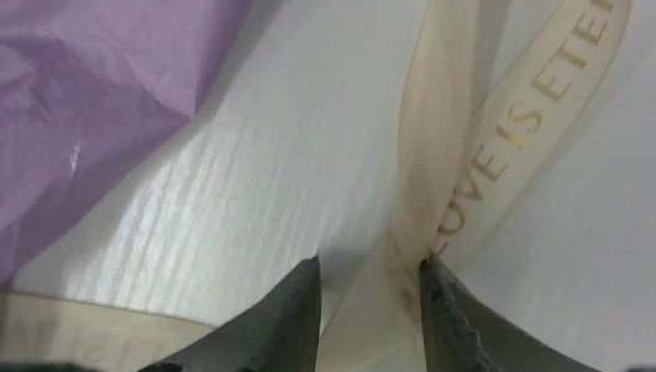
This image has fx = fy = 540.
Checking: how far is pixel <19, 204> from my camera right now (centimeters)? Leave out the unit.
14

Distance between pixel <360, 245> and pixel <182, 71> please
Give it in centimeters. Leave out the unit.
6

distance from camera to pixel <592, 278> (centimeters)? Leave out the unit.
13

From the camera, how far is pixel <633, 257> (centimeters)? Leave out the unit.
13

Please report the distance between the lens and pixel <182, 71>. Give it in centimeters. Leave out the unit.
14

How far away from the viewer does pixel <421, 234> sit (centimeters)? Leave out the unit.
14

